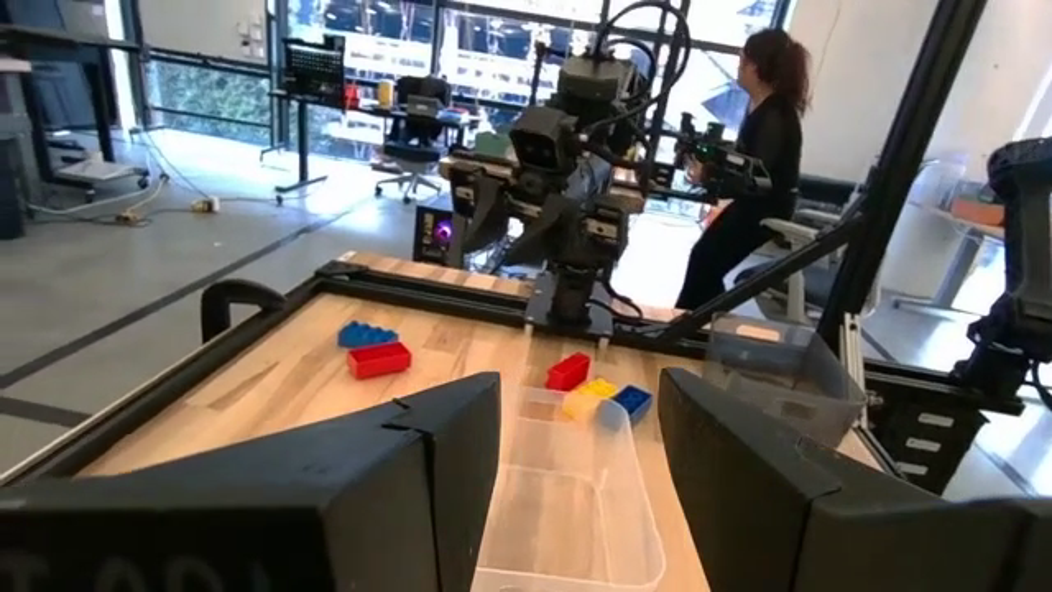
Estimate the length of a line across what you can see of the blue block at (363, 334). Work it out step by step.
Real span: about 6.9 cm
Edges: (339, 334), (396, 334)
Span in the image = 396 - 339 = 57 px
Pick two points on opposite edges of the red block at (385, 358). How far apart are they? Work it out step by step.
Real span: about 7.2 cm
Edges: (349, 366), (410, 353)
Span in the image = sqrt((410 - 349)^2 + (366 - 353)^2) = 62 px
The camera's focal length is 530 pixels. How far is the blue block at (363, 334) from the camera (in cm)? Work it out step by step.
Distance = focal length * real span / span in the image = 530 * 6.9 / 57 = 64.2 cm
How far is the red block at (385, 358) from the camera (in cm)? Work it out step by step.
Distance = focal length * real span / span in the image = 530 * 7.2 / 62 = 61.5 cm
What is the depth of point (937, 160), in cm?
347.3
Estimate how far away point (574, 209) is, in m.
0.468
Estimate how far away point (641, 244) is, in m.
3.539
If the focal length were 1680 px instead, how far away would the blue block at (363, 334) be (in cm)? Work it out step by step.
Distance = focal length * real span / span in the image = 1680 * 6.9 / 57 = 203.4 cm
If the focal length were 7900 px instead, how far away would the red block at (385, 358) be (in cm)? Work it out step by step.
Distance = focal length * real span / span in the image = 7900 * 7.2 / 62 = 917.4 cm
